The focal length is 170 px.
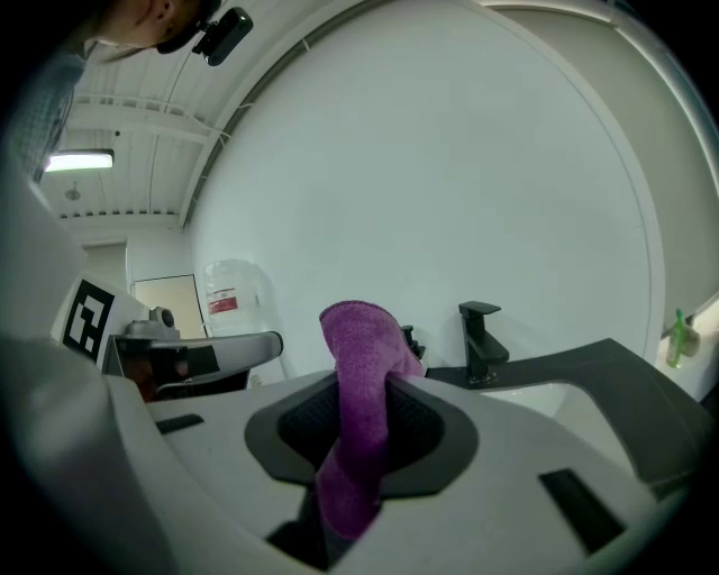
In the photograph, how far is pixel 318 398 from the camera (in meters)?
0.074

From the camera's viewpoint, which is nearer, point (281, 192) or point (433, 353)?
point (433, 353)

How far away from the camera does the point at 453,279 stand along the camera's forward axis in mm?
401

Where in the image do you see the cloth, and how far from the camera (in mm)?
(357, 372), 84 mm

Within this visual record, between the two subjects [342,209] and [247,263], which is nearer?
[342,209]

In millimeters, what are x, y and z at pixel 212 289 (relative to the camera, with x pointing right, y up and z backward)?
(-729, -4, -671)

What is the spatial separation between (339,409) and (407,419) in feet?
0.123

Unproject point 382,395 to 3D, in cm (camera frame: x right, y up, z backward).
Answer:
(1.1, -5.8, -8.2)

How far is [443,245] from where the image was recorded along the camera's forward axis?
0.402 meters

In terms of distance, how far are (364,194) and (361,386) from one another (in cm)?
53.3

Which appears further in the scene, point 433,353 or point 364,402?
point 433,353

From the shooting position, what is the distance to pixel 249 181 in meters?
0.815

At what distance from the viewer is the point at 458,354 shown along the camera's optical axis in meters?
0.413

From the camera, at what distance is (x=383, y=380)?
87 mm

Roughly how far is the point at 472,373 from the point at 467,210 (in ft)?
1.296

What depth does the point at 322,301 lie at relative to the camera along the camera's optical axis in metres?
0.624

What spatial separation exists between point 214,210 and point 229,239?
0.583 m

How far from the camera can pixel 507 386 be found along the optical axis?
285mm
